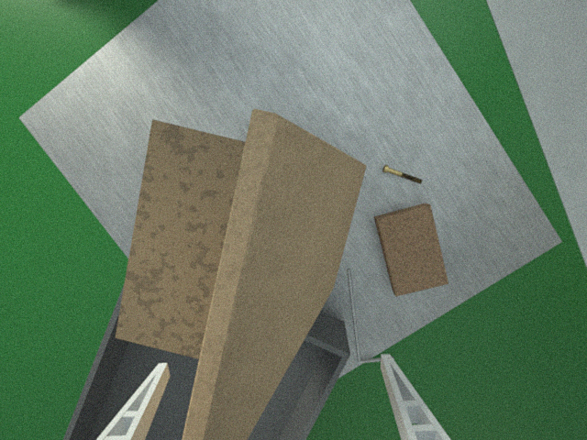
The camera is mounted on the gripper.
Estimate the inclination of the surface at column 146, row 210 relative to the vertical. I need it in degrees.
90
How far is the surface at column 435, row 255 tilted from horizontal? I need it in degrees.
0
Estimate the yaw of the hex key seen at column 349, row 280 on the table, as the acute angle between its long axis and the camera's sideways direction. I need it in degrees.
82
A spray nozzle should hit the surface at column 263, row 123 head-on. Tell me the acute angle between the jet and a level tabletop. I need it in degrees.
77
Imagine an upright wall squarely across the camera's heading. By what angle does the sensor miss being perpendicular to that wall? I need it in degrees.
10
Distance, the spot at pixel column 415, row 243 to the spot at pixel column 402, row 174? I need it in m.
0.054
